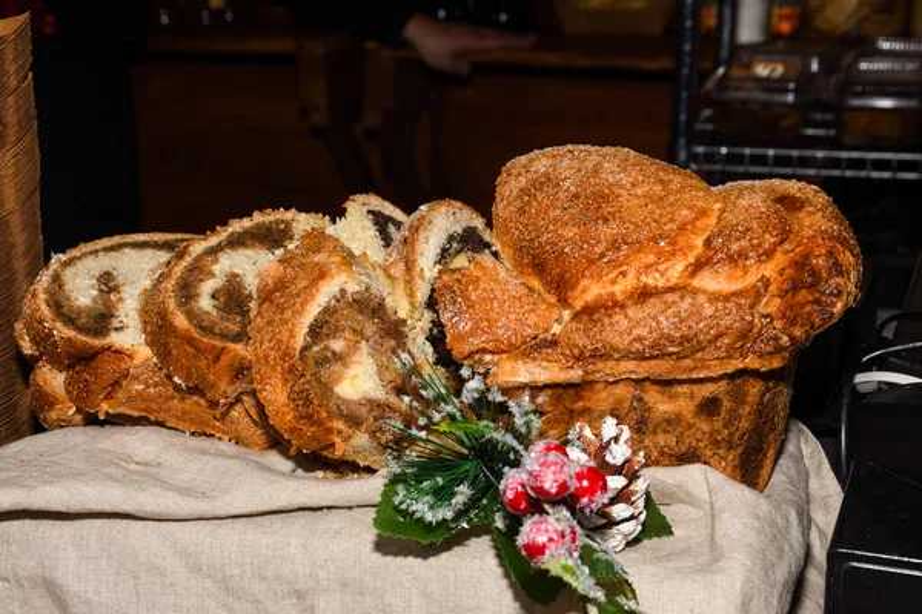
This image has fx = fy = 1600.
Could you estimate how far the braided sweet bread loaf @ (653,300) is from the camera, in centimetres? Roughly 78.7 cm from the viewpoint.
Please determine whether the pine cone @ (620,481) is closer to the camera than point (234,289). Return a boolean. true
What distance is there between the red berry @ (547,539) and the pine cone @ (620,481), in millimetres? It comes to 62 mm.
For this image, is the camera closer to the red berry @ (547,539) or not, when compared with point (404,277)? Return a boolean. true
